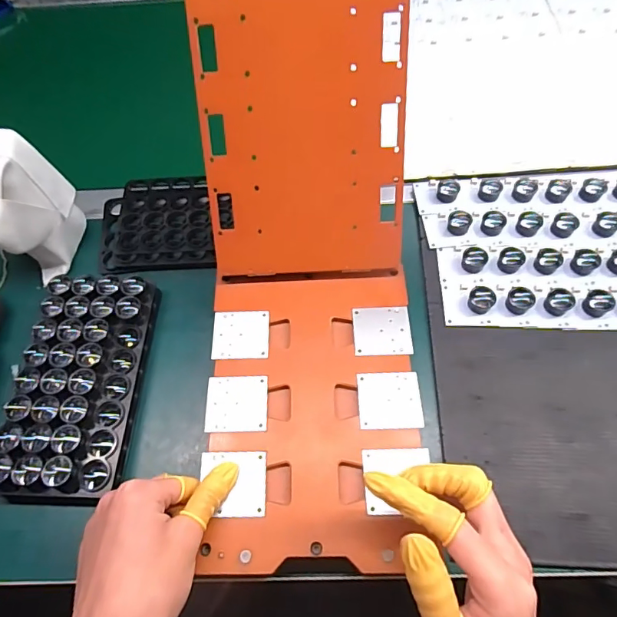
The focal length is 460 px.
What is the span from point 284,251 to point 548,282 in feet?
0.815

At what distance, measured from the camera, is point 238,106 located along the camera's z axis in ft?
1.158

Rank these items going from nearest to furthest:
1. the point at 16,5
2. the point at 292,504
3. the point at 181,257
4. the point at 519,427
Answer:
1. the point at 292,504
2. the point at 519,427
3. the point at 181,257
4. the point at 16,5

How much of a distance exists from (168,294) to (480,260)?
0.301m

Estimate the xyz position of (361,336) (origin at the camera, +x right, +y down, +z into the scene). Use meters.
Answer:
(0.044, 0.023, 0.385)

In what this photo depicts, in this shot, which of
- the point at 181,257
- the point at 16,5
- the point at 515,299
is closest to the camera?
the point at 515,299

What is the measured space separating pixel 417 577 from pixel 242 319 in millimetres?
239

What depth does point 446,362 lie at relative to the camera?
0.404 metres

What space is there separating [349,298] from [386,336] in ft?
0.154

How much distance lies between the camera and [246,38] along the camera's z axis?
335 millimetres

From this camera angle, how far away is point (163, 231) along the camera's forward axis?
0.469 m

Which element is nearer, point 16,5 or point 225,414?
point 225,414

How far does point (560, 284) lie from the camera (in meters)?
0.433

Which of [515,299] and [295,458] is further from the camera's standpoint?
[515,299]

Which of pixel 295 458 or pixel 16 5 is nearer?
pixel 295 458

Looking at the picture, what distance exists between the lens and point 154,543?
27.1cm

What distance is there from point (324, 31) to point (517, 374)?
0.310 m

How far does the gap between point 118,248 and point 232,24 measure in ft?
0.782

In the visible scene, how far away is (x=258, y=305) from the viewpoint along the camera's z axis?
40.4 cm

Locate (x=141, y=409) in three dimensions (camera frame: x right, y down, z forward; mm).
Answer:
(-148, 89, 400)

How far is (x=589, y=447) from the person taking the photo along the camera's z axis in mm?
364

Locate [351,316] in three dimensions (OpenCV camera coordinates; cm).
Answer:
(3.6, 0.7, 39.4)

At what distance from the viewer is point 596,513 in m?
0.344
